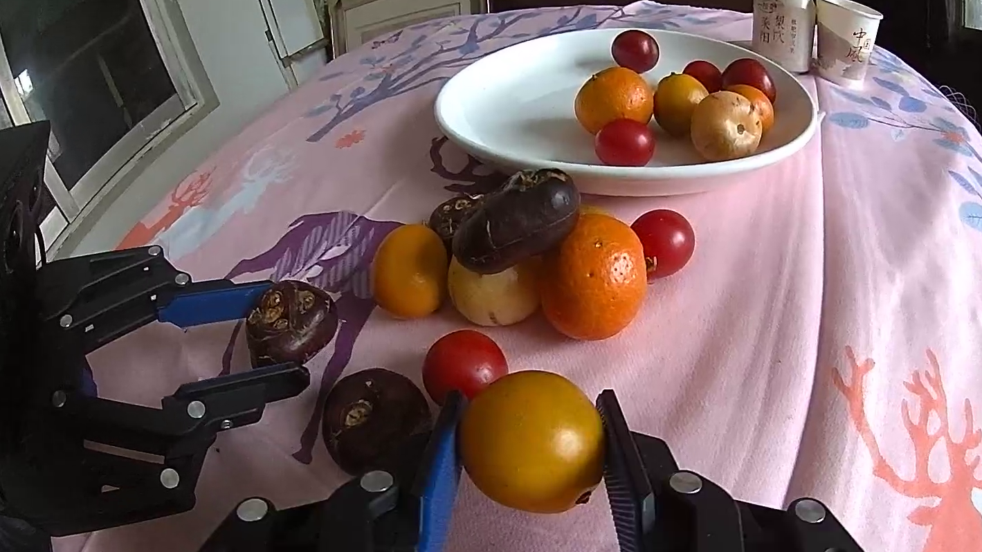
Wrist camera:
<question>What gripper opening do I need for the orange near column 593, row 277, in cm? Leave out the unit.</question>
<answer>3.7</answer>
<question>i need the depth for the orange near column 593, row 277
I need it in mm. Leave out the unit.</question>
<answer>139</answer>
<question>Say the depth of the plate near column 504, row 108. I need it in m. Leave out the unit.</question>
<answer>0.299</answer>
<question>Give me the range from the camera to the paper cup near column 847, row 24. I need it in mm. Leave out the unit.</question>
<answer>247</answer>
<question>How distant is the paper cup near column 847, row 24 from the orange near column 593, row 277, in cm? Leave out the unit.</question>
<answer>37.3</answer>
